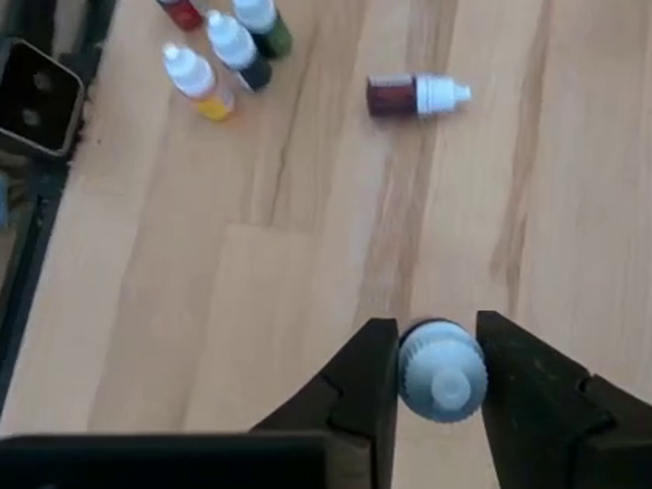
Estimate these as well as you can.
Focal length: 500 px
**Give me the depth of the small white-capped purple dropper bottle at (441,381). A rough figure will do. Reply in plain English.**
In this image, the depth of the small white-capped purple dropper bottle at (441,381) is roughly 83 millimetres.

**Tell which is farther away: the surface at (554,256) or the surface at (70,329). Reply in plain English.**
For the surface at (554,256) versus the surface at (70,329), the deeper object is the surface at (70,329).

**the camera and the surface at (623,398) less than 160 millimetres apart? Answer yes or no.**
Yes.

**The surface at (494,8) is less than 200 millimetres from camera, true? Answer yes or no.**
No.

